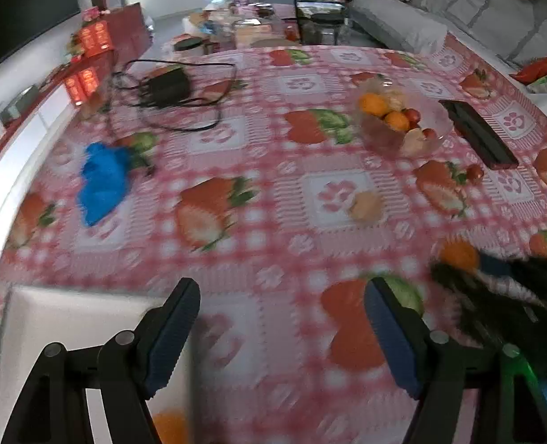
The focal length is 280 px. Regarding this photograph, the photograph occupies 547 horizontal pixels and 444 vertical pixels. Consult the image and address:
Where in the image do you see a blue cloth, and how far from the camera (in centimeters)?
(104, 184), 27.0 centimeters

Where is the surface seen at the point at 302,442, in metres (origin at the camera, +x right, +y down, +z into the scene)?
(0.018, 0.149, 0.139)

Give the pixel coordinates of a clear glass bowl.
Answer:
(435, 117)

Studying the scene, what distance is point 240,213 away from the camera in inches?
9.95

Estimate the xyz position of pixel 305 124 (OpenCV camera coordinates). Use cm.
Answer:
(4.0, -12.4, 33.1)

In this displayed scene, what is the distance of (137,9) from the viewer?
186.4 cm

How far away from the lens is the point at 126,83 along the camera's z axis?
1.489 feet

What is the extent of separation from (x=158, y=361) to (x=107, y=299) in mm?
141

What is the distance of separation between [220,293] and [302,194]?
122 mm

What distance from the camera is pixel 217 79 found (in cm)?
43.0

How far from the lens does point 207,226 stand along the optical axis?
0.809 feet

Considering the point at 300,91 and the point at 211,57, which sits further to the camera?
the point at 211,57

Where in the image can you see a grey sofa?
(510, 10)

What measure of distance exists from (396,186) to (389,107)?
4.06 inches

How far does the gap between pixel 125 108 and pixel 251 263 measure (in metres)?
0.375

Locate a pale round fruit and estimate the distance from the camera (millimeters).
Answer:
(364,206), 243 millimeters

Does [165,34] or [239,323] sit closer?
[239,323]

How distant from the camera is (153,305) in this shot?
176 millimetres

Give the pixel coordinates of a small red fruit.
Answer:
[473,173]

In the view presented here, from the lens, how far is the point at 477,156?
292 millimetres

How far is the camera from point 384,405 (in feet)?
0.491

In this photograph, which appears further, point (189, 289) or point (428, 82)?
point (428, 82)
